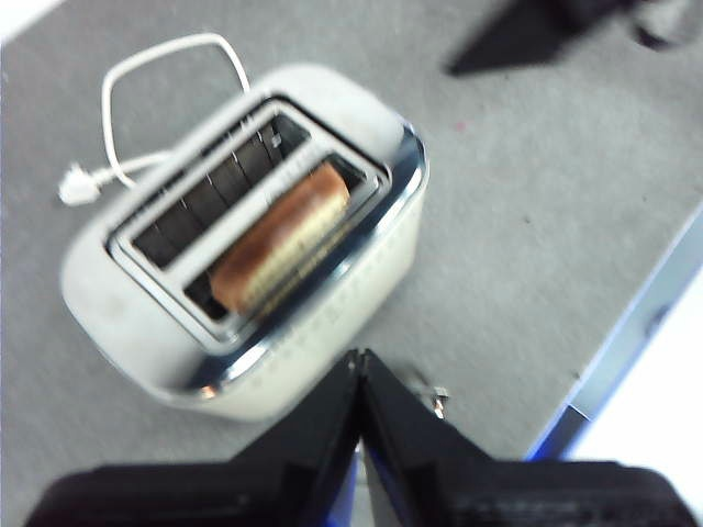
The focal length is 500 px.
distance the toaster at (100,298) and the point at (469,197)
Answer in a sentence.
Measured point to point, the toaster at (100,298) and the point at (469,197) are 372 millimeters apart.
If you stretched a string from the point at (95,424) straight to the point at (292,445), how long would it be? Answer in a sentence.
The 3D distance between the point at (95,424) and the point at (292,445) comes to 467 millimeters.
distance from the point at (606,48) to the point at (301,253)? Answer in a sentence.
Between the point at (606,48) and the point at (301,253), the distance is 509 millimeters.
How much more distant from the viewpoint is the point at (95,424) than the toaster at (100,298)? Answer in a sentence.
Compared with the toaster at (100,298), the point at (95,424) is farther from the lens by 159 millimeters.
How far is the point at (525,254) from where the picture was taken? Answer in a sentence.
Judging by eye, the point at (525,254) is 511 millimeters from the camera.
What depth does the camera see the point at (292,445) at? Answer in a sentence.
The camera depth at the point at (292,445) is 83 millimeters.
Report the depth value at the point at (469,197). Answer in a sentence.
The camera's distance to the point at (469,197) comes out to 538 millimeters.
